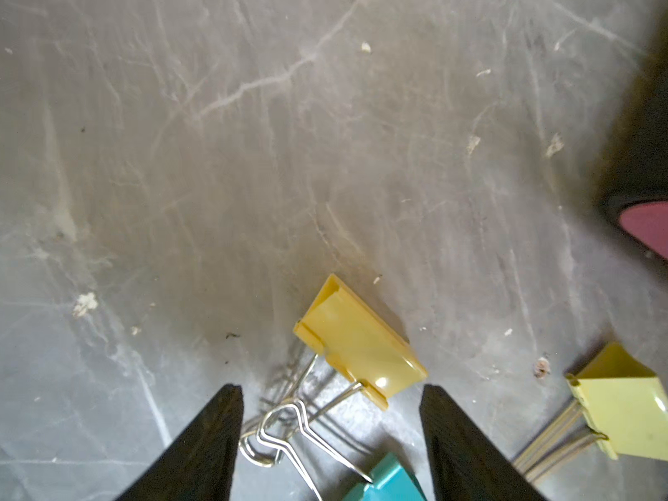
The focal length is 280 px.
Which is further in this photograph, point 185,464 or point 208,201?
point 208,201

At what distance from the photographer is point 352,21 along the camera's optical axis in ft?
0.365

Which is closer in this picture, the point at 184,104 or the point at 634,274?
the point at 184,104

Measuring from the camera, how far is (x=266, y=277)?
11.7cm

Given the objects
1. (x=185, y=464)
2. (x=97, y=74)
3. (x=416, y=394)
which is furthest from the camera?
(x=416, y=394)

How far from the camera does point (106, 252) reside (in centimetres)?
10.4

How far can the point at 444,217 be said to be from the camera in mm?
129

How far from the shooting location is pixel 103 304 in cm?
10.6

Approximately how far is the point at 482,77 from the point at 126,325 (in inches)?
7.06

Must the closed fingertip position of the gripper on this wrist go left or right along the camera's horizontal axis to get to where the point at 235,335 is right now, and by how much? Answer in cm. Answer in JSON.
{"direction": "left", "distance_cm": 3.9}

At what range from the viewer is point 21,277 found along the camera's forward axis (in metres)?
0.100

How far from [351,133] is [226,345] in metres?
0.098

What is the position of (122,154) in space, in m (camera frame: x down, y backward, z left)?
(-0.034, -0.101, 0.079)

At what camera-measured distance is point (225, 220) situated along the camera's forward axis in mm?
111

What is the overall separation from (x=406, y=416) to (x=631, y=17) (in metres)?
0.210

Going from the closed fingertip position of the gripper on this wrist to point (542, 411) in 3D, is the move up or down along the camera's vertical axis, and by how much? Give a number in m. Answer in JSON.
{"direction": "down", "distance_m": 0.032}

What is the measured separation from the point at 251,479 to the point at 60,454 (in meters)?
0.076

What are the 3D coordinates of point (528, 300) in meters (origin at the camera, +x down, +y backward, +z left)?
(0.023, -0.143, -0.097)

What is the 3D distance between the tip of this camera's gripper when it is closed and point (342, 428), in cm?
4.6

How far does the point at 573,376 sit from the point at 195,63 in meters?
0.225

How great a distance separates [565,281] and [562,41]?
108 millimetres

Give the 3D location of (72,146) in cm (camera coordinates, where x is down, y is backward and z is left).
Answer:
(-3.5, -9.8, 9.5)

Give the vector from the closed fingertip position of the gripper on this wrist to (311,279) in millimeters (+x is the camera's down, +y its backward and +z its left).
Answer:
(-36, -24, 7)

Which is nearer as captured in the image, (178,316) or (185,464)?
(185,464)

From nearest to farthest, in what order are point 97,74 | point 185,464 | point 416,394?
point 185,464, point 97,74, point 416,394

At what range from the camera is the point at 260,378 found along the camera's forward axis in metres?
0.122

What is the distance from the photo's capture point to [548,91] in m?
0.132
